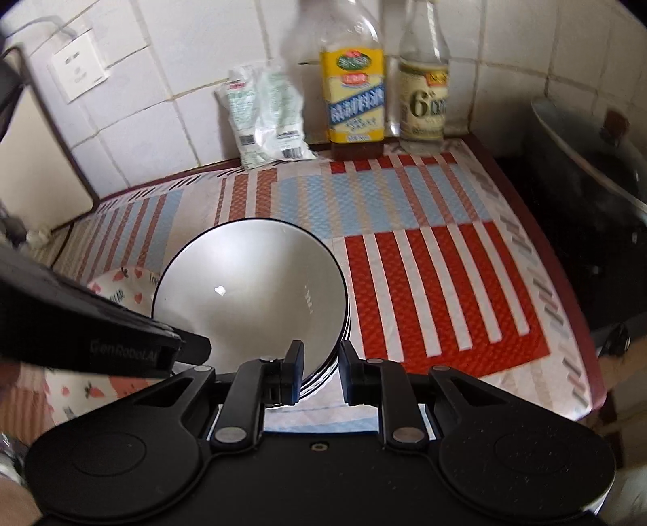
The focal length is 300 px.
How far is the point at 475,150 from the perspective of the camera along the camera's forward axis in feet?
1.27

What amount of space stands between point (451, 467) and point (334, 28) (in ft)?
1.32

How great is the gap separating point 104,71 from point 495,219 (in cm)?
56.7

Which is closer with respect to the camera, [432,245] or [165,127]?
[432,245]

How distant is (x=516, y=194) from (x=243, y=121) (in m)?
0.38

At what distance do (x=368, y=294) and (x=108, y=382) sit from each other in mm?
277

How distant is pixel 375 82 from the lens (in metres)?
0.30

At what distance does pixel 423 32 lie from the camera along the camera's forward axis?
0.25m

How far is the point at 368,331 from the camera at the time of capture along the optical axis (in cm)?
26.3

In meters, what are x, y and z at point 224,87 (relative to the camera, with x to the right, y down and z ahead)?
(-0.128, -0.264, 0.336)

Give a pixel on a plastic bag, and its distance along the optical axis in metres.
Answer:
(267, 113), 0.354 metres

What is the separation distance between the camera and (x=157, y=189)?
0.42 meters

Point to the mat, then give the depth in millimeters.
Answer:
(445, 283), 279 millimeters

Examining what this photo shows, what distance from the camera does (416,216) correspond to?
1.077 feet

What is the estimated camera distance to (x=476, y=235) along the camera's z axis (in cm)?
30.5

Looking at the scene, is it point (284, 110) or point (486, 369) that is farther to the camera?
point (284, 110)

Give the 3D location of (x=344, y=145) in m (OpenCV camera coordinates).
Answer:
(0.035, -0.180, 0.374)

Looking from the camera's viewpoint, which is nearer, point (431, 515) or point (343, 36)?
point (431, 515)

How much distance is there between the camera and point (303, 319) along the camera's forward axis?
0.18 m
